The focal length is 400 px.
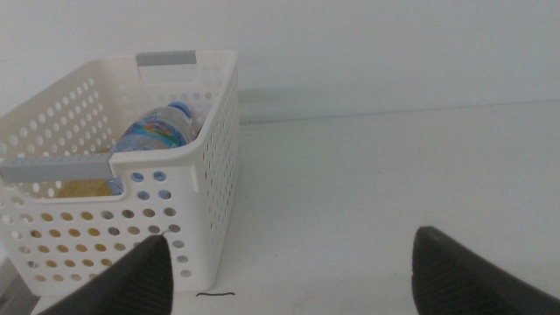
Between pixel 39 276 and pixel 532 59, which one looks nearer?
pixel 39 276

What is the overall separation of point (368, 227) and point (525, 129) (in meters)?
0.329

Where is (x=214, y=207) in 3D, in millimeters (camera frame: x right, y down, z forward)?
(-60, 41, 340)

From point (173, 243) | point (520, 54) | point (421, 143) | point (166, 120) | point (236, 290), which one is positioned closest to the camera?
point (173, 243)

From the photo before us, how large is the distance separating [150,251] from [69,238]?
0.238 meters

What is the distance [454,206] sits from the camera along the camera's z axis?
16.72 inches

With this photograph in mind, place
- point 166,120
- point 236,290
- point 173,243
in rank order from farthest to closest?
point 166,120, point 236,290, point 173,243

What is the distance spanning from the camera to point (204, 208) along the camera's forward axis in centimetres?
29.2

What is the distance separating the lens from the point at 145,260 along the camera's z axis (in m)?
0.096

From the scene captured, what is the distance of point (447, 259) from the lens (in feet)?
0.318

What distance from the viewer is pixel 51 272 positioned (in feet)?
1.056

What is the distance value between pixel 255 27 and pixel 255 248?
331 mm

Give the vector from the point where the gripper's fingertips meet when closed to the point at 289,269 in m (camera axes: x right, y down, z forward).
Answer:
(0.001, 0.072, 0.243)

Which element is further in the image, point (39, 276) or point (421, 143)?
point (421, 143)

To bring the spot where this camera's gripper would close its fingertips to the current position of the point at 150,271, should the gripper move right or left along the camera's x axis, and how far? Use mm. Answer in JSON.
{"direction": "left", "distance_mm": 37}

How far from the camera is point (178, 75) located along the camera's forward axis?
49.1 cm

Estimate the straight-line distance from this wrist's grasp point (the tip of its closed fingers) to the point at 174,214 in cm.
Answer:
18.5

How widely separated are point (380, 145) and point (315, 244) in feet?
0.733

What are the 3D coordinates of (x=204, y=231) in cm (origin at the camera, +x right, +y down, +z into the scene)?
(-6.1, 5.4, 30.1)

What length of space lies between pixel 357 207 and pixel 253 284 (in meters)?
0.149

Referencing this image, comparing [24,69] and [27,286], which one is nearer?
[27,286]

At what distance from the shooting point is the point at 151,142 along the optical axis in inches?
13.68

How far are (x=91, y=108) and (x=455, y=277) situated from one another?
457mm

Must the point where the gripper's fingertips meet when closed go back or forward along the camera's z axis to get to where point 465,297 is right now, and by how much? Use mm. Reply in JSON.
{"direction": "back", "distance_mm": 29}

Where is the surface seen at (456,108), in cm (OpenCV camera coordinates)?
(28.0, -8.3, 64.8)

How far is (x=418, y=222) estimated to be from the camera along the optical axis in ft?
1.334

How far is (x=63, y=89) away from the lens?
40.5 cm
